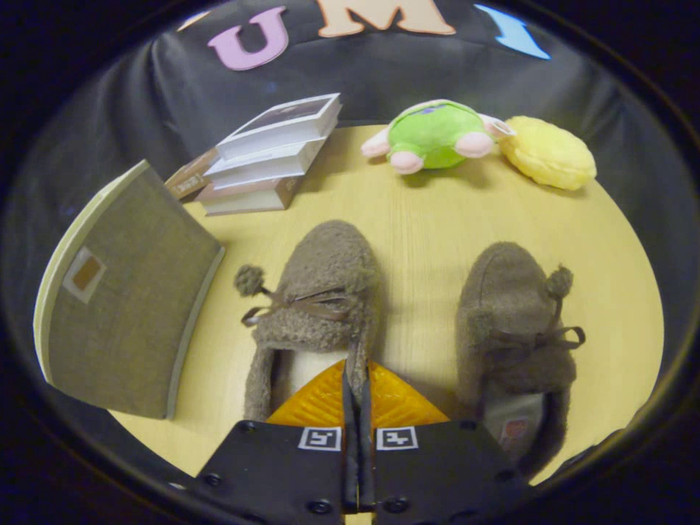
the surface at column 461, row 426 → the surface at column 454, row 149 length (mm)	315
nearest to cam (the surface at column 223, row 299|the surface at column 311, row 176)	surface at column 223, row 299
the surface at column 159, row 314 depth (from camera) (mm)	185
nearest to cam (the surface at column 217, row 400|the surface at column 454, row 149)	surface at column 217, row 400
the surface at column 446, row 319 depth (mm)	180
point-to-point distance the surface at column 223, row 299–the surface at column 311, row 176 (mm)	256
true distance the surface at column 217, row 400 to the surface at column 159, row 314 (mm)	117
